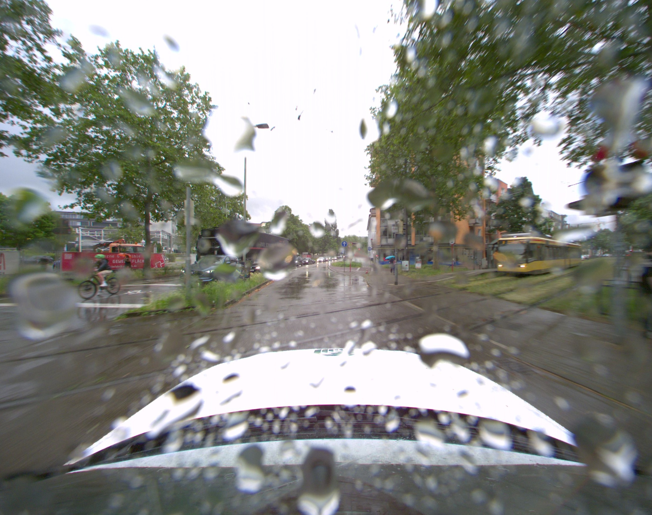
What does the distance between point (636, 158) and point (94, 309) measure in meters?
15.2

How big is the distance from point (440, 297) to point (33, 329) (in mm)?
11183

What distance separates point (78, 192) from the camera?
15791 mm

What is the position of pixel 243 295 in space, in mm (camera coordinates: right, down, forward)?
(-3351, 1487, 9347)

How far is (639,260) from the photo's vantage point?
4.60 meters

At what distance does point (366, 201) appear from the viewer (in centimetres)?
1350

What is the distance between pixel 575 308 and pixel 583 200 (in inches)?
151

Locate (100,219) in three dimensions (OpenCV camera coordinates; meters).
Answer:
(-17.98, -2.85, 19.04)

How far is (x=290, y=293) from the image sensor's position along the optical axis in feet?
33.5

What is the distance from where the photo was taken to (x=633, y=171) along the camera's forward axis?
4.24 meters

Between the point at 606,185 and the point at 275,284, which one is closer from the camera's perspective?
the point at 606,185

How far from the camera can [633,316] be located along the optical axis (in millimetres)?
4843

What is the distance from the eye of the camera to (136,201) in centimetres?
1915

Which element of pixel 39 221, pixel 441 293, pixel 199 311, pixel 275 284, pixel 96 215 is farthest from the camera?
pixel 39 221

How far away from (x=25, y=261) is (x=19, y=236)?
20.8 meters

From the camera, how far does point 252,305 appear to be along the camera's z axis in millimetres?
7766

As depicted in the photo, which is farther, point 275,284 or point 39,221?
point 39,221

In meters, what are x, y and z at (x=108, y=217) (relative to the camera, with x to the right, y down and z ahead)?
(-17.34, -2.96, 19.01)

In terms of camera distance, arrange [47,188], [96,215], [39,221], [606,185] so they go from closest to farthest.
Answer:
[606,185] → [47,188] → [96,215] → [39,221]

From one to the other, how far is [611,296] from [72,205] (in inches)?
986

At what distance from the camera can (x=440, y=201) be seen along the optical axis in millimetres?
25974

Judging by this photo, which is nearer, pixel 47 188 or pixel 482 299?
pixel 482 299

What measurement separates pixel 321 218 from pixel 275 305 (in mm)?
17766
